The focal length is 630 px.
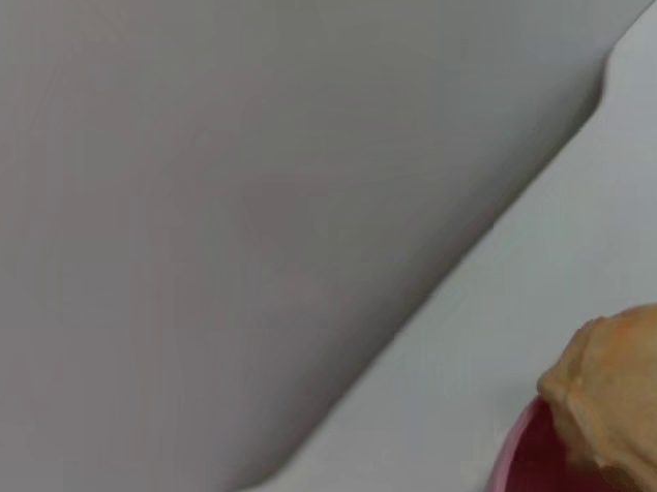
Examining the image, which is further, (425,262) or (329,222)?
(425,262)

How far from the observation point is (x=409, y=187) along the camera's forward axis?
1.239ft

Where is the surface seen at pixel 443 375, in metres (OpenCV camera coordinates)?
(0.068, 0.077, 0.374)

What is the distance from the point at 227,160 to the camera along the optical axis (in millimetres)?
292

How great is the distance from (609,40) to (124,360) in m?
0.369

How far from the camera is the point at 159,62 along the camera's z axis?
251 millimetres

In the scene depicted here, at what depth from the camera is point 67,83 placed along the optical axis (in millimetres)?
234

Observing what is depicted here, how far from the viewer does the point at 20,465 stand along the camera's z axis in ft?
0.983

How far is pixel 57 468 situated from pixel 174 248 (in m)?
0.127

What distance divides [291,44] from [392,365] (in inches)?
8.11

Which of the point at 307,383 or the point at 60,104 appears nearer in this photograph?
the point at 60,104

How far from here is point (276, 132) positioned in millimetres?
301

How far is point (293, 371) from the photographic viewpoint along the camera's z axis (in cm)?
38.9

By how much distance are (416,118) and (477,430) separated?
0.176 metres

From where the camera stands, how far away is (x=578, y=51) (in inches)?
16.38

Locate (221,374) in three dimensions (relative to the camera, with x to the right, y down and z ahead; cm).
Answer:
(-6.0, 7.2, 35.3)

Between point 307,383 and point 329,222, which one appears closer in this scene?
point 329,222
